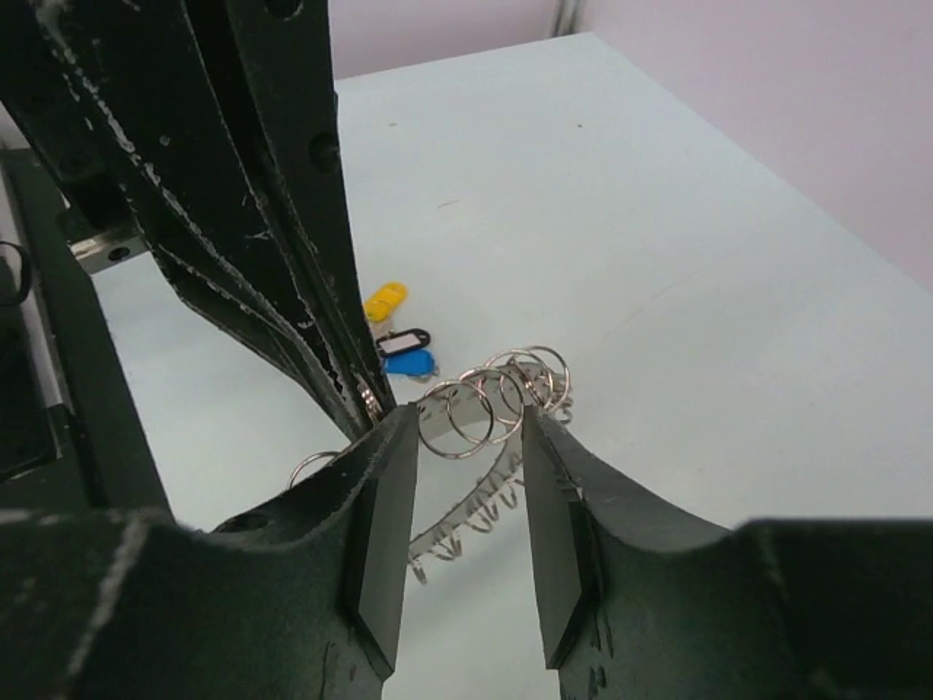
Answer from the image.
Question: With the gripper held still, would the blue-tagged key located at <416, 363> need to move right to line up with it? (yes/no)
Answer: Yes

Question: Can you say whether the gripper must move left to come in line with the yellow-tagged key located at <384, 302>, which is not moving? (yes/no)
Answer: Yes

